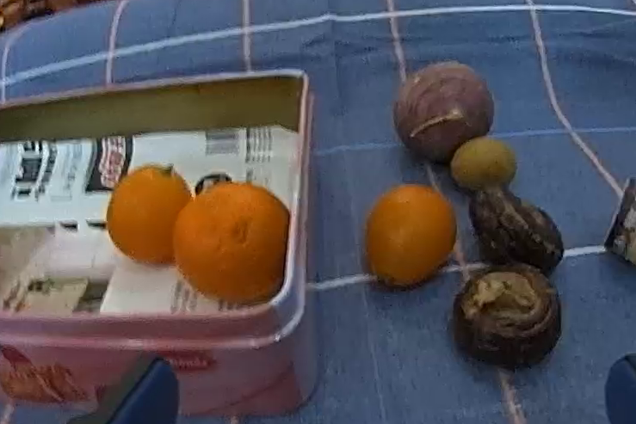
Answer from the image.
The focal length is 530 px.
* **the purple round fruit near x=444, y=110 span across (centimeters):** 4.8
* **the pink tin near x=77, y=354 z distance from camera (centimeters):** 13.1
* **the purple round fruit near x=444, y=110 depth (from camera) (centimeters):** 23.4
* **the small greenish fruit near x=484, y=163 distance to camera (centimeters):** 23.2
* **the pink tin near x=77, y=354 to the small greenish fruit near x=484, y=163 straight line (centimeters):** 17.9
